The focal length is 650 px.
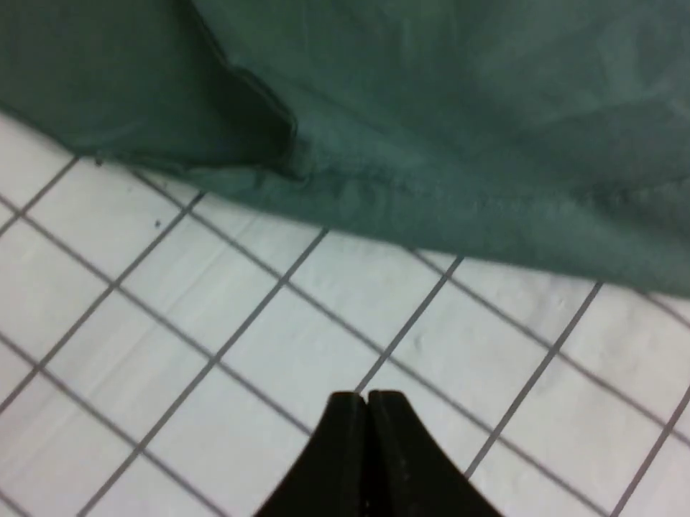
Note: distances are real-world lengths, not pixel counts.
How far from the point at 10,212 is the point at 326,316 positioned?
13.0 cm

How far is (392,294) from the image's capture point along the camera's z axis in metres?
0.25

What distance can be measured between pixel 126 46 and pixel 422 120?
0.426ft

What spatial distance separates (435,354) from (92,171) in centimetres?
15.4

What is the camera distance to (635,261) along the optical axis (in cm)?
25.5

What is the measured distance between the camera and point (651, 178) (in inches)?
10.37

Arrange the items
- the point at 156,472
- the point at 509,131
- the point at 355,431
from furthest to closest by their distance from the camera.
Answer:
the point at 509,131 > the point at 156,472 > the point at 355,431

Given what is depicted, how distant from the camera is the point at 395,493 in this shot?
0.263ft

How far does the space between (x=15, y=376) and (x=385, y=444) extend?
19.2 cm

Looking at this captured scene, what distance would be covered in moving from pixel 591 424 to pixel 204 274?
15.6cm

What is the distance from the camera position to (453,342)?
0.813 feet

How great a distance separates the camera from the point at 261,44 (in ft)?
0.91

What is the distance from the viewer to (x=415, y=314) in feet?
0.82

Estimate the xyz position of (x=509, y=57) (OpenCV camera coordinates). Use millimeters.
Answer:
(71, -87, 283)

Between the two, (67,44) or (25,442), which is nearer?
(25,442)

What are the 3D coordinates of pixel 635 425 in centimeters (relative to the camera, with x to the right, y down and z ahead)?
(10.7, 6.2, 24.0)

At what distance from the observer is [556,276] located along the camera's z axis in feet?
0.84

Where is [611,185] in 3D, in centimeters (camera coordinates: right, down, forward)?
(10.7, -2.9, 26.3)

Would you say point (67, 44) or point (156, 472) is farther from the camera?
point (67, 44)

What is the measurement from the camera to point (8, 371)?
238 mm

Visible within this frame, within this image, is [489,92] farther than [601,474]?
Yes

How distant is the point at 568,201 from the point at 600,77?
62 millimetres

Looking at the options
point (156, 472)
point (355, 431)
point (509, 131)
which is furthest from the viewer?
point (509, 131)
